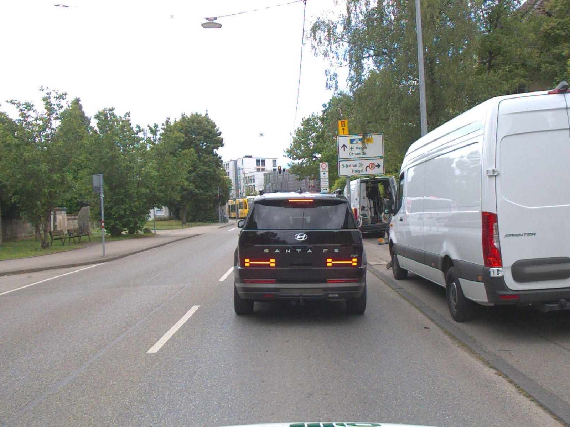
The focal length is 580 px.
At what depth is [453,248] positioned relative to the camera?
742 centimetres

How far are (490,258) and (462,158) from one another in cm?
145

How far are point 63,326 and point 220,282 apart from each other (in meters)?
4.17

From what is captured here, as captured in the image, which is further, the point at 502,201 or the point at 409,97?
the point at 409,97

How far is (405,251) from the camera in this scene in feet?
34.8

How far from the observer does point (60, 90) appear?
2370 cm

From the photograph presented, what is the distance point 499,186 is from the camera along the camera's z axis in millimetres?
6069

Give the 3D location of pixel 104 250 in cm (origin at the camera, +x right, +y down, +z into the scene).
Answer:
(-784, 152, 2536)

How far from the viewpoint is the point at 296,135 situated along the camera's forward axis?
220ft

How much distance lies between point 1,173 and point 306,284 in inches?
805

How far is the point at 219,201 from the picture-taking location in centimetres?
7062

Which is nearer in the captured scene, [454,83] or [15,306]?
[15,306]

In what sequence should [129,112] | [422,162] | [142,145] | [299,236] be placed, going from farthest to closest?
[142,145] > [129,112] > [422,162] > [299,236]

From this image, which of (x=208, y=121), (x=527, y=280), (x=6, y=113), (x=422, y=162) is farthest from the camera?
(x=208, y=121)

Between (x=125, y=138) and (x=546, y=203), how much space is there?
1265 inches

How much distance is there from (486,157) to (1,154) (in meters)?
22.9

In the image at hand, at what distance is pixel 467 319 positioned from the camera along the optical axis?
24.1ft

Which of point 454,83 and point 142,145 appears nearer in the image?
point 454,83

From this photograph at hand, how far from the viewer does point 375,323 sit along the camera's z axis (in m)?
7.60

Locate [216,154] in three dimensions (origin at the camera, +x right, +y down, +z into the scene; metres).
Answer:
(-7.41, -6.11, 62.32)

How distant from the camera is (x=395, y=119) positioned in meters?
21.5

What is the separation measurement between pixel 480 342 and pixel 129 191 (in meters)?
30.5

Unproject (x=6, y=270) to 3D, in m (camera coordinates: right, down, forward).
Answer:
(-8.16, 1.60, 17.20)
